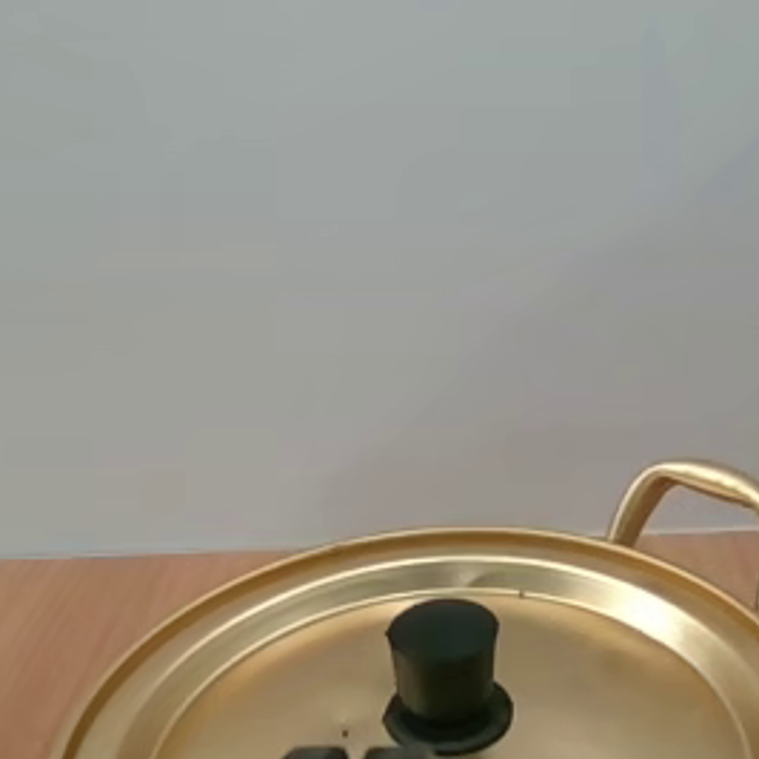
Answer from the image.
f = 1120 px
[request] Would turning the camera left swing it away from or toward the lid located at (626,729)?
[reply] away from
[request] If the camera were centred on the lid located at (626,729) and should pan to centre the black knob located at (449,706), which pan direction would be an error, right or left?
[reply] right
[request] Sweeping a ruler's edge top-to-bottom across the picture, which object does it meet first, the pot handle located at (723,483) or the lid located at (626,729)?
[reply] the pot handle
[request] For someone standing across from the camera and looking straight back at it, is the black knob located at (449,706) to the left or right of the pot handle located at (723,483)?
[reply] right
